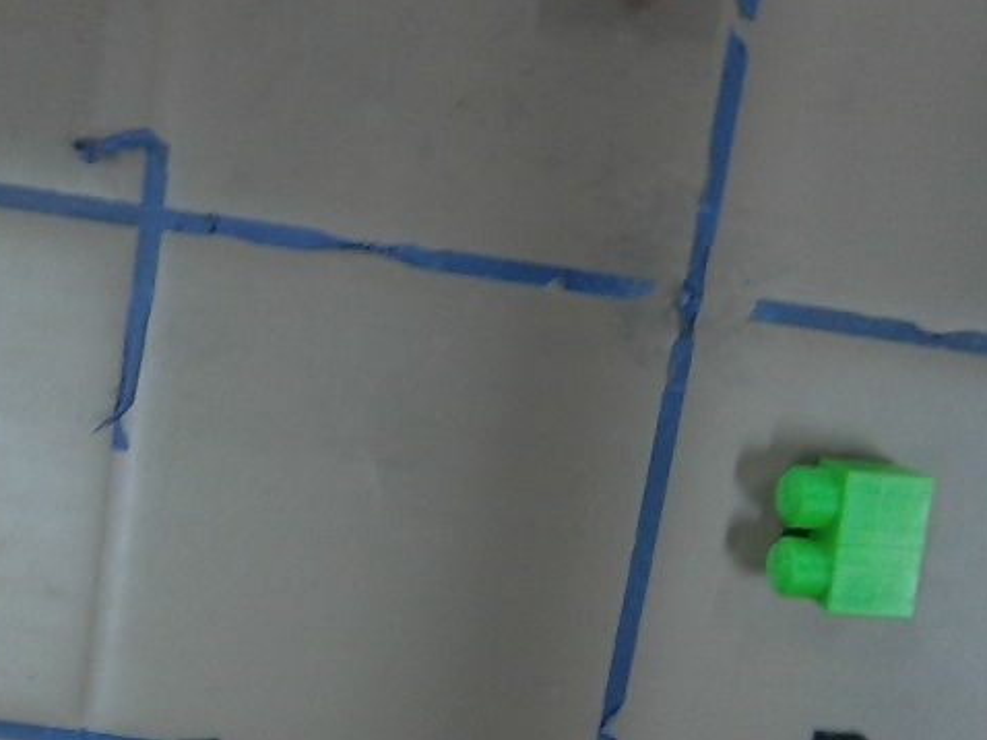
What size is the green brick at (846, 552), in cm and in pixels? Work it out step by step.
Actual size ≈ 6.6 cm
Edge pixels: (839, 614), (858, 461)
Size in the image = sqrt((858 - 839)^2 + (614 - 461)^2) = 154 px
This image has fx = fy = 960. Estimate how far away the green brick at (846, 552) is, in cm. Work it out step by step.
Distance from the camera = focal length * actual size / size in the image = 960 * 6.6 / 154 = 41.1 cm
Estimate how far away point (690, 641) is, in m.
0.445
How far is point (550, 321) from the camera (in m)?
0.420
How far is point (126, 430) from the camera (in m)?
0.422
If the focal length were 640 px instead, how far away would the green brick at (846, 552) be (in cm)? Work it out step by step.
Distance from the camera = focal length * actual size / size in the image = 640 * 6.6 / 154 = 27.4 cm
